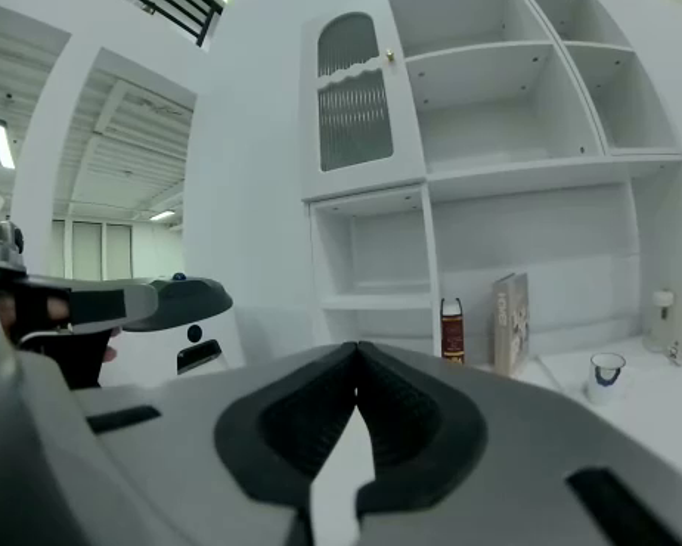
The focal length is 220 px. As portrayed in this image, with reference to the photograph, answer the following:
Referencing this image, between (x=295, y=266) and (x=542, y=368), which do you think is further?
(x=295, y=266)

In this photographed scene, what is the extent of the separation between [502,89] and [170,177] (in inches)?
183.75

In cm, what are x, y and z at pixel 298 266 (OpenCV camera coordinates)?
(-16.9, -2.5, 89.4)

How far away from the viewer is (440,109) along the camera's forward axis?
575mm

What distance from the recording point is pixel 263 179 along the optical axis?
0.94 meters

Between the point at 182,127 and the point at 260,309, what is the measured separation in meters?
2.48

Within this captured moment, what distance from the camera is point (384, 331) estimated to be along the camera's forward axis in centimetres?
75.5

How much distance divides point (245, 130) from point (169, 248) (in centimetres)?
611.8

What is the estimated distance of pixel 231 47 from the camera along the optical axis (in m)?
1.04

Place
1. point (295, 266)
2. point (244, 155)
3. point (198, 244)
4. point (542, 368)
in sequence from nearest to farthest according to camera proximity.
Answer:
point (542, 368) → point (295, 266) → point (244, 155) → point (198, 244)

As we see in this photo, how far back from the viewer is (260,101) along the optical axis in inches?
36.14

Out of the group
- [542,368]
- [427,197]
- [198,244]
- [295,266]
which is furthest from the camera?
[198,244]

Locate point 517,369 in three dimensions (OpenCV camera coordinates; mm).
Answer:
(450, 273, 477)

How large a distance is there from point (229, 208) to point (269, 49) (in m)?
0.97

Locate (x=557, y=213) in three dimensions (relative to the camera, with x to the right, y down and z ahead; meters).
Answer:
(0.653, -0.153, 0.484)

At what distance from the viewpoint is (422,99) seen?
536 millimetres

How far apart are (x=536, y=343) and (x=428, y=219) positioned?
55.1 cm

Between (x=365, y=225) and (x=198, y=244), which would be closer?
(x=365, y=225)

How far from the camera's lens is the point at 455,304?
1.594 feet

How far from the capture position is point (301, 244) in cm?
87.5

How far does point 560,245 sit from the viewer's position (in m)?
0.49

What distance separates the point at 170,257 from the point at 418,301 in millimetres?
6939
